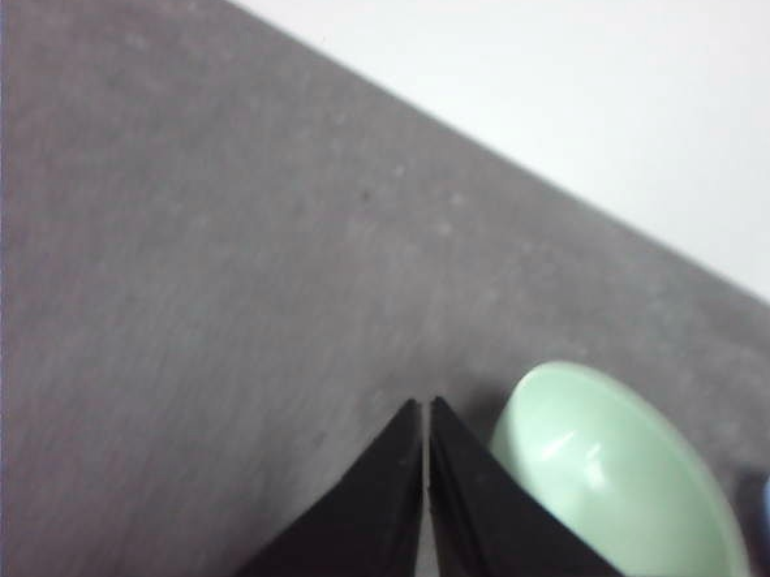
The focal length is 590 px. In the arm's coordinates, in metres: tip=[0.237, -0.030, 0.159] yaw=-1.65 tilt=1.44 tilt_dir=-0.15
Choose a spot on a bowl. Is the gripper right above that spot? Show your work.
Bowl: at (613, 481)
Where the gripper would land: below the image
Offset right in the image: about 0.180 m
Offset up in the image: about 0.147 m
Image right, in the arm's axes = (cos(yaw), sin(yaw)) = (cos(-1.65), sin(-1.65)) = (-0.079, -0.997)
Image up, in the arm's axes = (-sin(yaw), cos(yaw)) = (0.997, -0.079)
Move = offset right * image right + offset up * image up = 0.180 * (-0.079, -0.997) + 0.147 * (0.997, -0.079) = (0.132, -0.191) m
Target = tip + move = (0.237, -0.030) + (0.132, -0.191) = (0.369, -0.221) m
Length of the move = sqrt(0.132^2 + (-0.191)^2) = 0.232 m
Lined up (within 0.02 m)? 0.232 >= 0.02, so no
